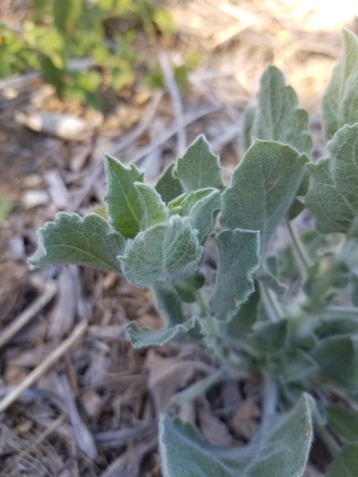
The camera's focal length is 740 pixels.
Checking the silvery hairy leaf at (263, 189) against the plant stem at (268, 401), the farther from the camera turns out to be the plant stem.
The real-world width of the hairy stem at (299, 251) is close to 0.005 m.
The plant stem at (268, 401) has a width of 0.006 m.
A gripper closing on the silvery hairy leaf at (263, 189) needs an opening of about 0.025 m.
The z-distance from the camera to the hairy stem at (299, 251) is 0.336 m.
